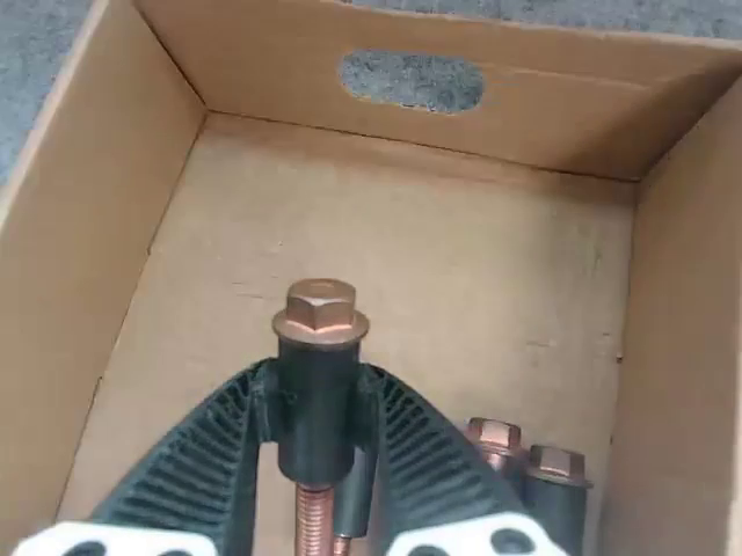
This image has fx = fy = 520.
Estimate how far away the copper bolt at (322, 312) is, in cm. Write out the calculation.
Real size ≈ 1.9 cm
Edge pixels: (285, 305), (369, 323)
Size in pixels = sqrt((369 - 285)^2 + (323 - 305)^2) = 86 px
Depth = focal length * real size / size in pixels = 520 * 1.9 / 86 = 11.5 cm
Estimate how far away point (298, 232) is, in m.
0.214
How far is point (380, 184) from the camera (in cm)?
21.5
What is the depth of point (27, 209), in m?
0.159
